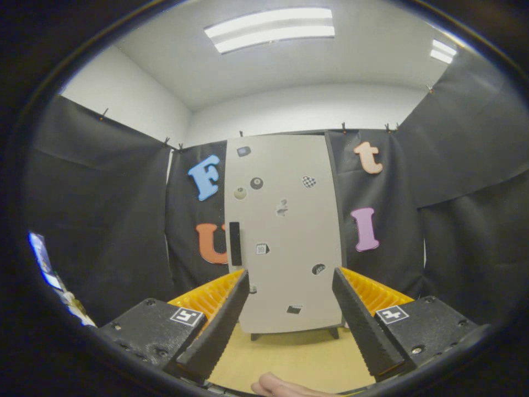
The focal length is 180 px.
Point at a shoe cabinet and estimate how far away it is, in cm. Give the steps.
Position in the image: (286, 232)
Edge pixels: (239, 237), (339, 227)
Apparent size = √((339 - 239)² + (237 - 227)²) = 100 px
Actual size ≈ 33.2 cm
Depth = focal length × actual size / apparent size = 180 × 33.2 / 100 = 59.8 cm
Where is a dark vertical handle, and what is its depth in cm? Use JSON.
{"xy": [235, 243], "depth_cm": 54.8}
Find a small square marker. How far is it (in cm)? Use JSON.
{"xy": [187, 317], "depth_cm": 6.0}
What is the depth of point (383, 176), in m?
1.049
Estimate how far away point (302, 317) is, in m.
0.483
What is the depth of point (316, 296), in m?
0.497
